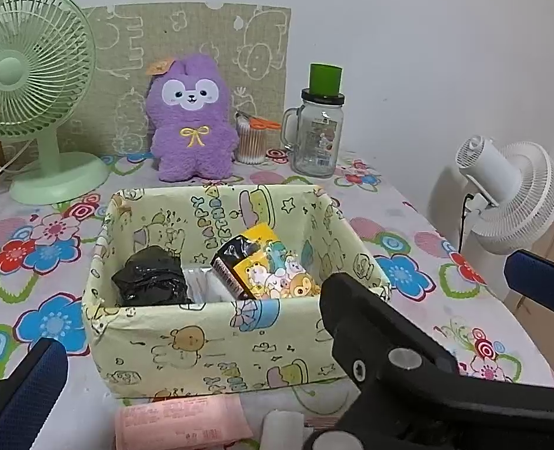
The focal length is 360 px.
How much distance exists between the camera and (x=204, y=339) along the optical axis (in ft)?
0.655

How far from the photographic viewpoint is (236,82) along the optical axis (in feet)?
2.071

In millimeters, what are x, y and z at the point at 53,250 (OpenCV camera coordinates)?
(-260, 29, 365)

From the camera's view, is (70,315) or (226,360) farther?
(70,315)

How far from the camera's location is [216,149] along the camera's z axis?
1.793ft

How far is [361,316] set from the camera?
89 mm

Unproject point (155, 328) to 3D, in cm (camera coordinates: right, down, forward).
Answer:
(-6.6, 5.7, 18.5)

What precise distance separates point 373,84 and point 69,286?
0.673 m

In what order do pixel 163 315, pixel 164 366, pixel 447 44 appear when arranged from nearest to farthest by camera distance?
pixel 163 315 → pixel 164 366 → pixel 447 44

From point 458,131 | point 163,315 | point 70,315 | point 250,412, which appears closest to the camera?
point 163,315

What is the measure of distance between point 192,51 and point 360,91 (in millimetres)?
348

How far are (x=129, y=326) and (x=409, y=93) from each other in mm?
762

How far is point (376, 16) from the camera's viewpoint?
0.630 metres

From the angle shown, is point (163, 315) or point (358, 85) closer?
point (163, 315)

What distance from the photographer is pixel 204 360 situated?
0.700ft

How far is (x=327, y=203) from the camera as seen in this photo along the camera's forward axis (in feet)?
1.056

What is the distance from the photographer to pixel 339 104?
0.553 metres

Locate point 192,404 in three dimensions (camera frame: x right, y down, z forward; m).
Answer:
(-0.056, 0.127, 0.229)

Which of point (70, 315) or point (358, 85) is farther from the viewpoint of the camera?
point (358, 85)

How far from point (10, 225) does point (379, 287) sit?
0.461 m

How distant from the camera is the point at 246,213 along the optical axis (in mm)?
335

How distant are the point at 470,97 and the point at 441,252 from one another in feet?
1.836

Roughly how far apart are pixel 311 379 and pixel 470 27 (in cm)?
85.9
